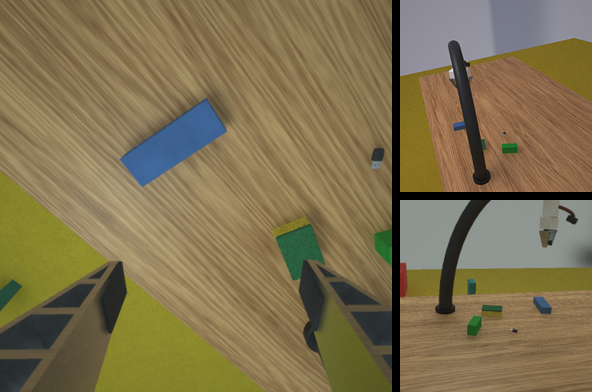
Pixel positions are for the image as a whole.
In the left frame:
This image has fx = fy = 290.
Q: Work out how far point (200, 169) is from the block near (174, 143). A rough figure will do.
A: Approximately 7 centimetres
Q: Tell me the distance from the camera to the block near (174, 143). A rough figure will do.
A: Approximately 39 centimetres
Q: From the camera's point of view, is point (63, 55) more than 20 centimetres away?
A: Yes
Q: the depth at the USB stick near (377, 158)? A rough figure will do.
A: Approximately 41 centimetres
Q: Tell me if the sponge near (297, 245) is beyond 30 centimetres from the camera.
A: Yes
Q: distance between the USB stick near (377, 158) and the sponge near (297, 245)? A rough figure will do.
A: Approximately 18 centimetres
